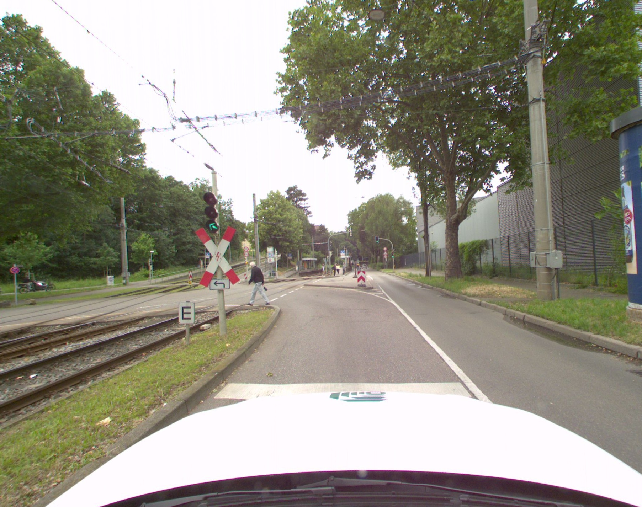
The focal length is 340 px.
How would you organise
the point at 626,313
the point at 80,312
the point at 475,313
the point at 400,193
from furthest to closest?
1. the point at 400,193
2. the point at 80,312
3. the point at 475,313
4. the point at 626,313

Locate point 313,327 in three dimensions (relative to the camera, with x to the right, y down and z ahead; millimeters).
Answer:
(-140, 1774, 8304)

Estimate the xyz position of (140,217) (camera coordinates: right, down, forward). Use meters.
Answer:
(-29.30, -5.78, 60.13)

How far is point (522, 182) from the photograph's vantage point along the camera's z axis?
1437 cm

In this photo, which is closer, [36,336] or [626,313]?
[626,313]

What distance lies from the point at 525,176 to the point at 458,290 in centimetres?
572

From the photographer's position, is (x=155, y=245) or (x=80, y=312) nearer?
(x=80, y=312)

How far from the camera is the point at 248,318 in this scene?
9.63m

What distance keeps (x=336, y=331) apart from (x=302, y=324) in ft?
4.52

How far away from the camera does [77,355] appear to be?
7.70m

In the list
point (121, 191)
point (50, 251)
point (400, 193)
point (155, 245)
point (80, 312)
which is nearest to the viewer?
point (80, 312)

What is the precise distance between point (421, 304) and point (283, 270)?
52433 millimetres

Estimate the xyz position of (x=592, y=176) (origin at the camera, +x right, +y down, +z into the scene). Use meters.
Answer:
(13.60, -3.80, 16.10)

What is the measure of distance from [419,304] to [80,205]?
30.4m

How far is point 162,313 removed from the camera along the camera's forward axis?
45.6ft

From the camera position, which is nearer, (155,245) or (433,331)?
(433,331)

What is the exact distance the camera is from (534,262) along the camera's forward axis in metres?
10.4

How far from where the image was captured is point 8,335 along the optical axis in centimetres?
1153

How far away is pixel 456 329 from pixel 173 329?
8063 millimetres

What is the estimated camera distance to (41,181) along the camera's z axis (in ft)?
80.5

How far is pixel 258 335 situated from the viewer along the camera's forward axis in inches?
276

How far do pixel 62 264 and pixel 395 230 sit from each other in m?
53.8

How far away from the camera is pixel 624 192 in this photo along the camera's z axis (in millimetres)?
6560
